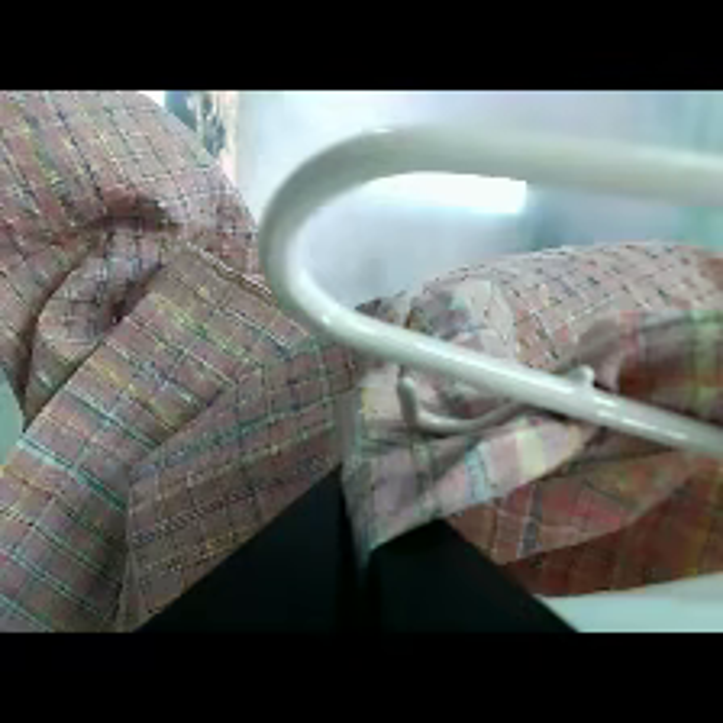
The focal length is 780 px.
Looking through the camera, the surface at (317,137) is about 39 cm away.
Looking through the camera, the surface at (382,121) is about 42 cm away.
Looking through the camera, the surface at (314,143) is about 39 cm away.
